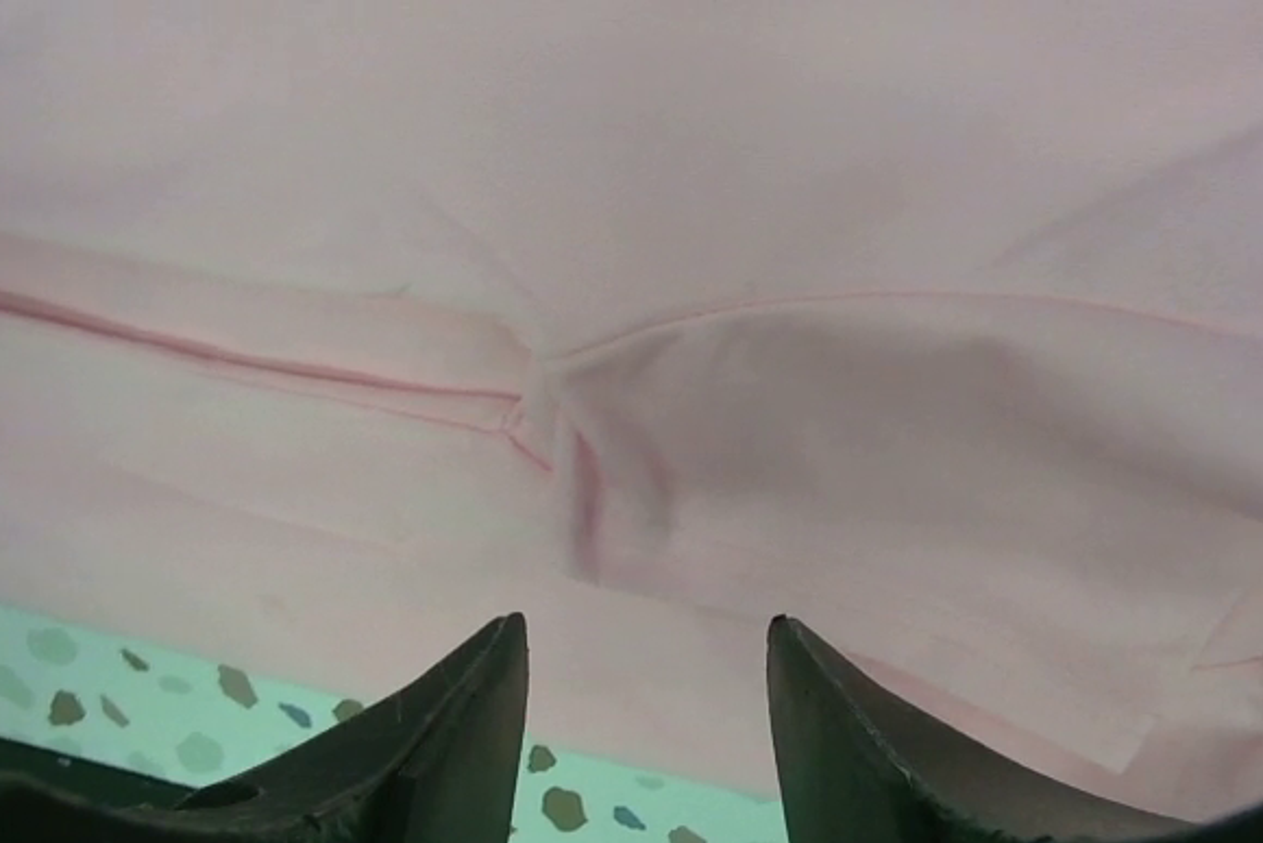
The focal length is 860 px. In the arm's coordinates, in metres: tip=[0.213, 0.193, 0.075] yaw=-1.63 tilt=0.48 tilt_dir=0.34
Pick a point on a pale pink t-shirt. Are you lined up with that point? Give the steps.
Pale pink t-shirt: at (652, 325)
Where the gripper would land: (702, 495)
Offset right in the picture ≈ -0.012 m
Offset up in the picture ≈ 0.041 m
Picture right, in the arm's axes = (cos(yaw), sin(yaw)) = (cos(-1.63), sin(-1.63)) = (-0.059, -0.998)
Picture up, in the arm's axes = (-sin(yaw), cos(yaw)) = (0.998, -0.059)
Move = offset right × picture right + offset up × picture up = -0.012 × (-0.059, -0.998) + 0.041 × (0.998, -0.059) = (0.042, 0.010) m
New position = tip + move = (0.213, 0.193) + (0.042, 0.010) = (0.255, 0.203) m
Distance to move = √(0.042² + 0.010²) = 0.043 m
Lined up (within 0.02 m)? 0.043 ≥ 0.02, so no
